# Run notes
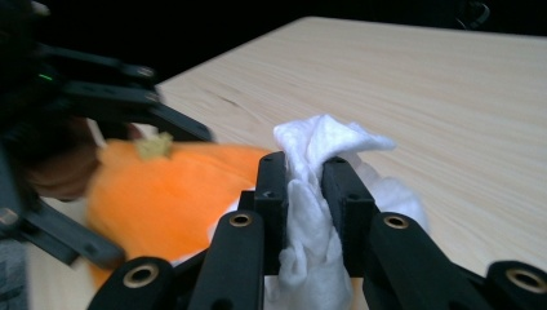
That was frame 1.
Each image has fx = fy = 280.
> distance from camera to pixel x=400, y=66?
37.6 cm
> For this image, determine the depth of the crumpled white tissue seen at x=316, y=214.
8.3 cm
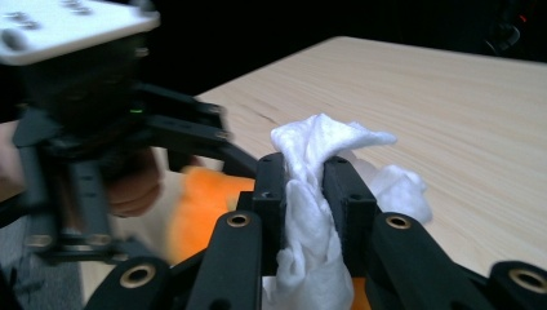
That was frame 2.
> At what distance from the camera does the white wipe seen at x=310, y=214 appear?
8.2 cm
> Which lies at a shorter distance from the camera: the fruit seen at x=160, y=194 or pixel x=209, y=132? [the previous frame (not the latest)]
the fruit seen at x=160, y=194
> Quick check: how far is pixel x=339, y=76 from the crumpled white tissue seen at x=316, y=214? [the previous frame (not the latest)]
33.7 cm
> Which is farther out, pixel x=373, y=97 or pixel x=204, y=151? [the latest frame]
pixel x=373, y=97
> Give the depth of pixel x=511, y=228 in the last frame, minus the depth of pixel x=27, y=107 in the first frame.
6.5 cm
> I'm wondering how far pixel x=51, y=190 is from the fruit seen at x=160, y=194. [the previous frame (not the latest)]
11.0 cm
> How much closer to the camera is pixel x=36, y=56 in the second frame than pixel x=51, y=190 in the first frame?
5.6 cm
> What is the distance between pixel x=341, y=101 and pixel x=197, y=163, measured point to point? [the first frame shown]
26.0 cm
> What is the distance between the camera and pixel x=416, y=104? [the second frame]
36.5 cm
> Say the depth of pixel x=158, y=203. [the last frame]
30.0 cm
